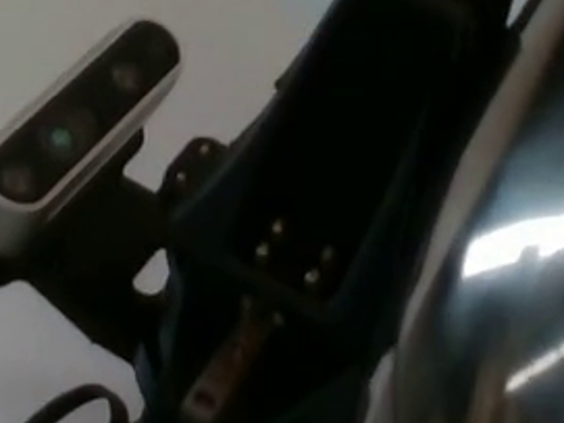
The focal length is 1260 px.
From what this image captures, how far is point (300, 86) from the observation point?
0.934 feet

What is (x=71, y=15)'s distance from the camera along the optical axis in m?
0.924

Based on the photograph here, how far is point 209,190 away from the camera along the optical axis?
0.924 feet

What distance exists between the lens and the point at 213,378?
1.010 feet

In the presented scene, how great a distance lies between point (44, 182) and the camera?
318 mm

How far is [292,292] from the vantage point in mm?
294

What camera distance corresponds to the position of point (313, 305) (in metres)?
0.295
